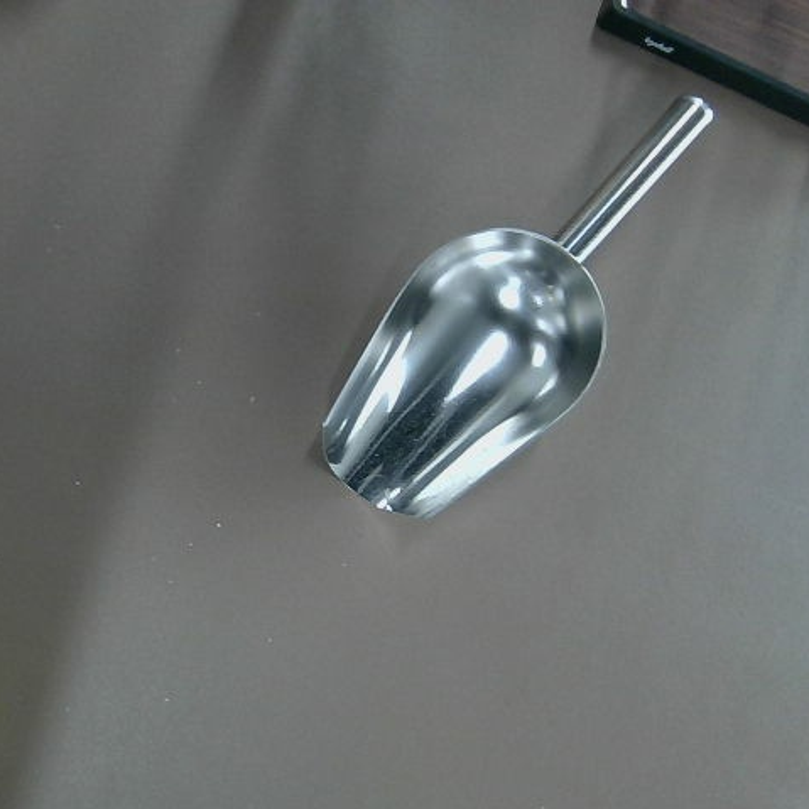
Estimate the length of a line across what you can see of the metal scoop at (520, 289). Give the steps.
Actual size ≈ 8.7 cm
Opposite edges: (473, 233), (593, 376)
Size in the image = √((593 - 473)² + (376 - 233)²) = 187 px
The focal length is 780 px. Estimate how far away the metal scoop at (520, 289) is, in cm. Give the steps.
Distance from the camera = focal length × actual size / size in the image = 780 × 8.7 / 187 = 36.3 cm
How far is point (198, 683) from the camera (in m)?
0.377
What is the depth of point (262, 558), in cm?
38.3
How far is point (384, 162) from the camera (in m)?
0.397
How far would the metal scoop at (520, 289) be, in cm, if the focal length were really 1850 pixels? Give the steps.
Distance from the camera = focal length × actual size / size in the image = 1850 × 8.7 / 187 = 86.1 cm
